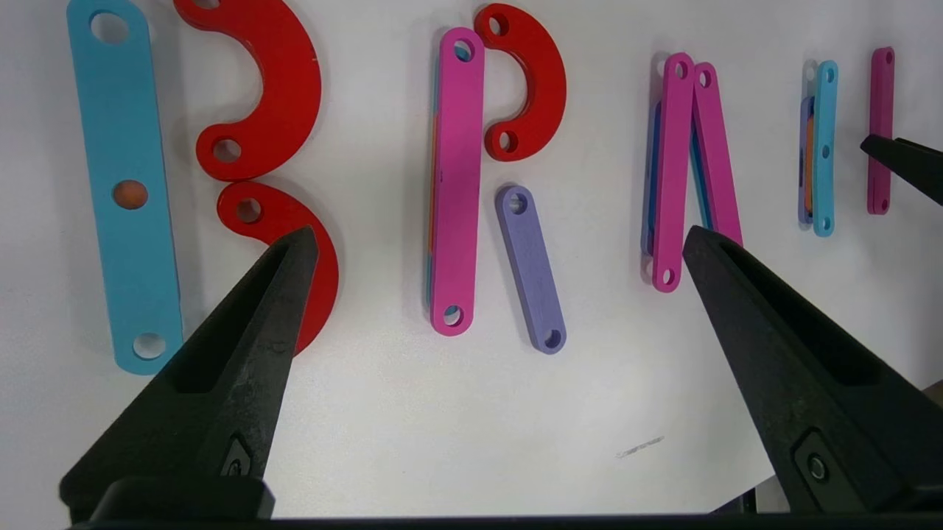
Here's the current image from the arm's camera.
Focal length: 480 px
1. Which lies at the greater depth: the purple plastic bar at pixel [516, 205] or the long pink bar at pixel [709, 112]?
the long pink bar
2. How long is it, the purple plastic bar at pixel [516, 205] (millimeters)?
around 87 millimeters
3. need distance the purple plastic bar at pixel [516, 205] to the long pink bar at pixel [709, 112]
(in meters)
around 0.134 meters
